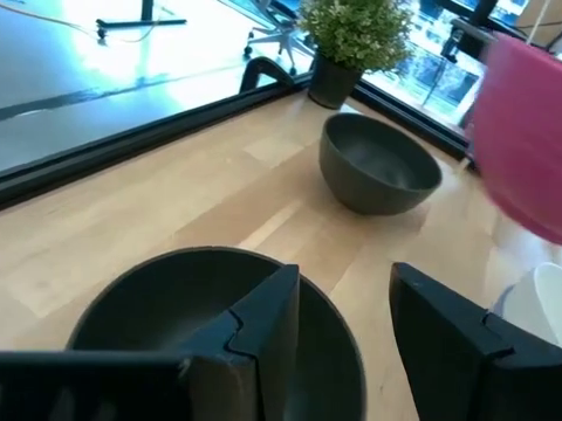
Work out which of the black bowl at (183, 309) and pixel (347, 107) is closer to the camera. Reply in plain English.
The black bowl at (183, 309) is closer to the camera.

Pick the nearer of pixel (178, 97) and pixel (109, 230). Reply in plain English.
Pixel (109, 230) is in front.

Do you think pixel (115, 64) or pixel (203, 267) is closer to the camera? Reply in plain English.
Pixel (203, 267) is closest.

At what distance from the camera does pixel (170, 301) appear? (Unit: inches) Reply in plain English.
Estimated at 9.5in.

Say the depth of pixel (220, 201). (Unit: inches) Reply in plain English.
That's 15.8in.

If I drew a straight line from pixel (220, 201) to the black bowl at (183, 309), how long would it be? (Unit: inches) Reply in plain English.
It comes to 6.6in.

